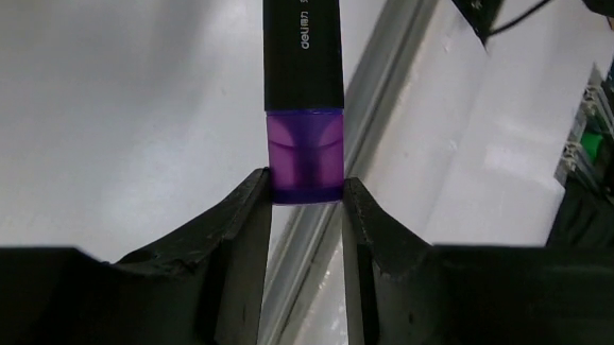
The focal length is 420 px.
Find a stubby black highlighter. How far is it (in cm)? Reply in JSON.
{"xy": [303, 38], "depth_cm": 13.9}
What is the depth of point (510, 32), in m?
0.558
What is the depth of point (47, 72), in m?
0.224
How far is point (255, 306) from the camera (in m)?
0.107
